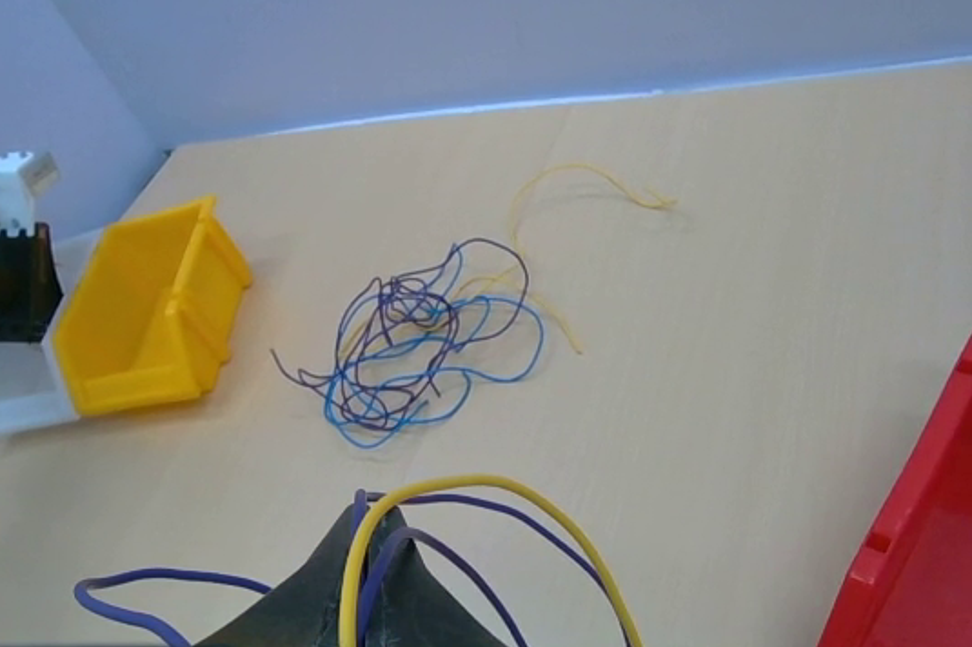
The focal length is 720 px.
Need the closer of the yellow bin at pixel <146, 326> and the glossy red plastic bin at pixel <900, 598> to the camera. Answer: the glossy red plastic bin
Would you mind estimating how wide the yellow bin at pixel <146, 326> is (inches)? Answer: 6.5 in
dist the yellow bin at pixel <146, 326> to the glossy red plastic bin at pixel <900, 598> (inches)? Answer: 23.5 in
